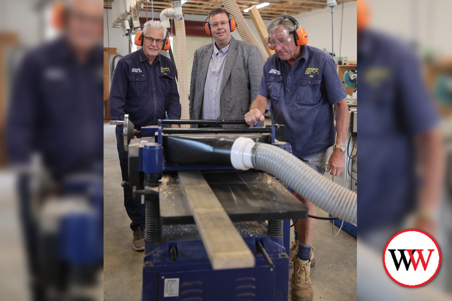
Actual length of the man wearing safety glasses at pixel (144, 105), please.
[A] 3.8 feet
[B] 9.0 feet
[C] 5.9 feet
C
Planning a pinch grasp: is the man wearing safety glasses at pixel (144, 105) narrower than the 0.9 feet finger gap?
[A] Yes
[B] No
B
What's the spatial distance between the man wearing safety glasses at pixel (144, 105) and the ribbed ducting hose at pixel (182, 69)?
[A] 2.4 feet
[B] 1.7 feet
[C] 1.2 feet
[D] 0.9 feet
B
